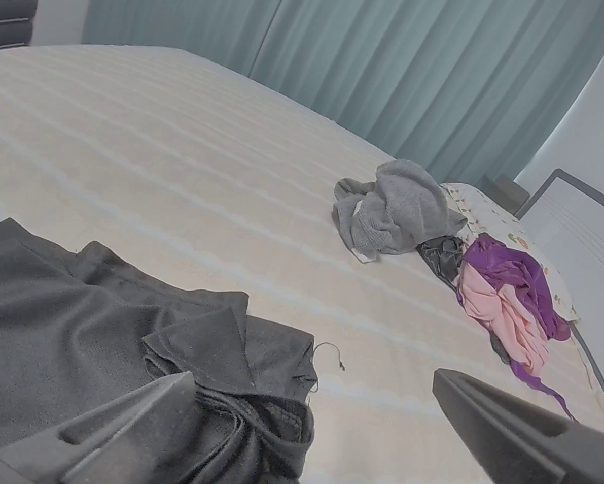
<question>Please give distance of the surface at (317,92) from the surface at (283,106).</question>
<answer>Approx. 0.612m.</answer>
<question>camera to the surface at (283,106) distance pls</question>
<answer>Approx. 0.905m.</answer>
<question>From where this photo was taken, how far away is the surface at (302,83)?</question>
<answer>Approx. 1.371m.</answer>
<question>What margin of depth does the surface at (357,56) have over the surface at (204,317)?</question>
<answer>Approx. 1.055m.</answer>
<question>Guess how far the surface at (221,272) is from the lens.</question>
<answer>Approx. 0.237m.</answer>
<question>The surface at (317,92) is less than 0.6m from camera, true?</question>
<answer>No.</answer>
<question>Could you estimate how far the surface at (98,256) is from the camera?</question>
<answer>Approx. 0.160m.</answer>
